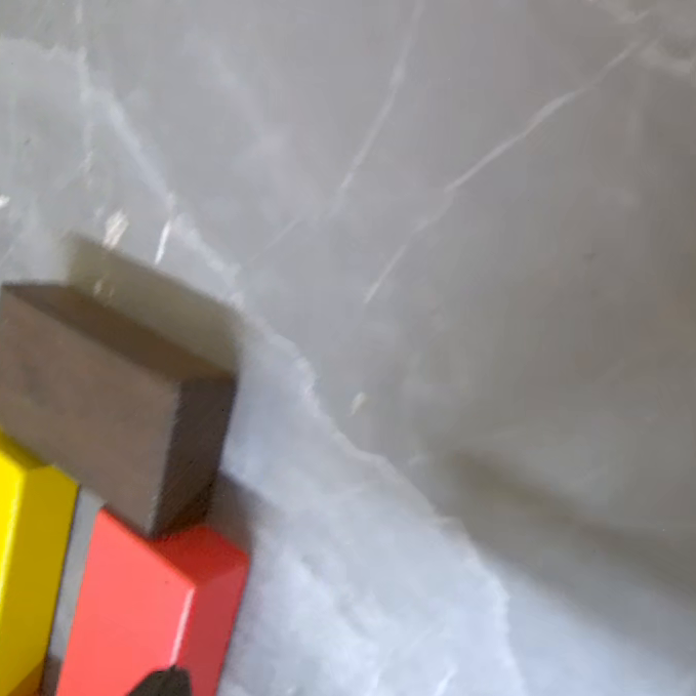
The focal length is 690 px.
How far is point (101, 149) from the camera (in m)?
0.157
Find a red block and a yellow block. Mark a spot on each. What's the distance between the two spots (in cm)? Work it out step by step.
Red block: pixel (157, 589), depth ≈ 12.9 cm
Yellow block: pixel (7, 496), depth ≈ 15.1 cm
Gap across the image ≈ 4.4 cm
Depth gap = 15.1 - 12.9 = 2.2 cm
Straight-line distance = sqrt(gap across the image^2 + depth gap^2) = sqrt(4.4^2 + 2.2^2) = 4.9 cm
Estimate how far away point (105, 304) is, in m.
0.156
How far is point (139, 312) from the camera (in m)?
0.153
